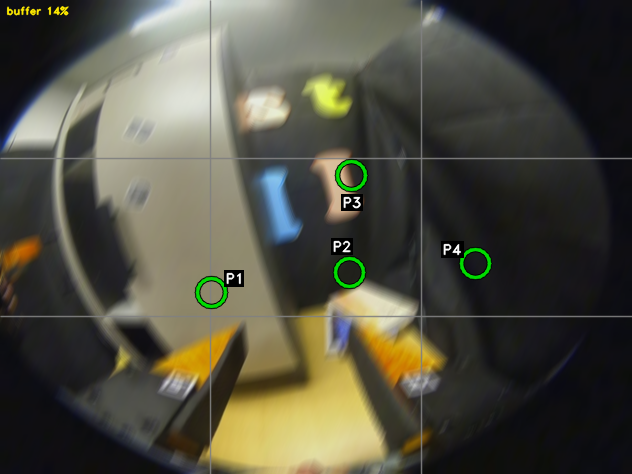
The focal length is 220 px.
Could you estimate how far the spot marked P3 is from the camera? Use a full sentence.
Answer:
Relative to the camera, the spot marked P3 sits at a depth of 0.856 metres.
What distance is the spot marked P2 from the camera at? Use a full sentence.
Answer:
The distance from the camera to the spot marked P2 is 0.905 metres.
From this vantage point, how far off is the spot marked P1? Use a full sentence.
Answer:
The depth of the spot marked P1 is 0.280 metres.
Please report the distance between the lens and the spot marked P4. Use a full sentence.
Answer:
From the viewpoint of this photo, the spot marked P4 is 0.589 metres away.
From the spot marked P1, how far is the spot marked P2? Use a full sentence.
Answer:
As the crow flies, the spot marked P1 to the spot marked P2 is 0.700 metres.
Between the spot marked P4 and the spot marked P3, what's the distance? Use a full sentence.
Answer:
As the crow flies, the spot marked P4 to the spot marked P3 is 0.637 metres.
